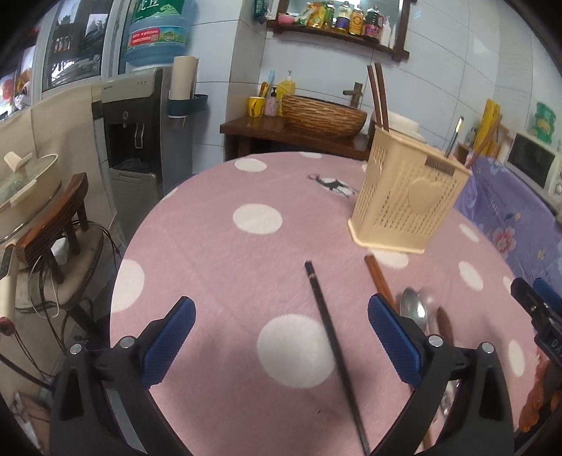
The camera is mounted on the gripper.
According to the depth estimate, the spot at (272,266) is 23.6 cm from the camera.
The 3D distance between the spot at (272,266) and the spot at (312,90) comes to 112.9 cm.
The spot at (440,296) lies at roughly 22.8 cm from the camera.
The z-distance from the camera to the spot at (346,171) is 50.6 cm.
